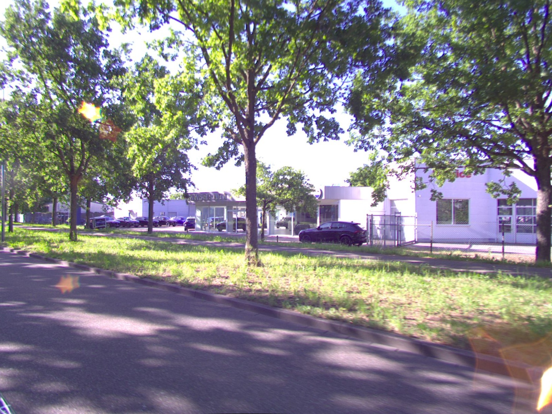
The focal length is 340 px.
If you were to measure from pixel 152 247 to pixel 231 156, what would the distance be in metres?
6.05

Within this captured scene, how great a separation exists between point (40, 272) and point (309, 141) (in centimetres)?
940

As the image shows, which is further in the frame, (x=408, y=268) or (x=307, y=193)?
(x=307, y=193)

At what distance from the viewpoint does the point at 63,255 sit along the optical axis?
11996 millimetres

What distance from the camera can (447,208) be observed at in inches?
1304

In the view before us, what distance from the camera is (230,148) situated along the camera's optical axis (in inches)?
469

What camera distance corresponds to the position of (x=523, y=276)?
803 centimetres

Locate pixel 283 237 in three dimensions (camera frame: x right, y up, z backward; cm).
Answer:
(70, -288, -3393)

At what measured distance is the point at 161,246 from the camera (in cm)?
1562

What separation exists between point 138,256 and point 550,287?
1087cm

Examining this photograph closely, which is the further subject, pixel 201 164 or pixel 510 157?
pixel 510 157

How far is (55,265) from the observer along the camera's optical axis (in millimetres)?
10632

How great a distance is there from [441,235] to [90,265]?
25.9 meters

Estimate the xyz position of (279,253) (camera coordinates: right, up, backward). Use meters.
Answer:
(0.11, -1.53, -11.71)

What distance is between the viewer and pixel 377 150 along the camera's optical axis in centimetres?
1545

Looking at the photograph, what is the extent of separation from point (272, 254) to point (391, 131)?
24.7ft

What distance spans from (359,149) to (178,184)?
14.2 m

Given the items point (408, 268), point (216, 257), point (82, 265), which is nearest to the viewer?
point (408, 268)

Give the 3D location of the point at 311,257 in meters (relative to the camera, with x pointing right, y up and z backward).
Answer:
(1.09, -1.54, -11.02)

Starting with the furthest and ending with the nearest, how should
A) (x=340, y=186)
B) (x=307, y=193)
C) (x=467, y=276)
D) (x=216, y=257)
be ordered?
(x=340, y=186)
(x=307, y=193)
(x=216, y=257)
(x=467, y=276)

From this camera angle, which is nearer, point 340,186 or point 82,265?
point 82,265

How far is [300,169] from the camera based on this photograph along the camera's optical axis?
2080 cm

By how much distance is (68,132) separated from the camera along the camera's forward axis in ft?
45.3
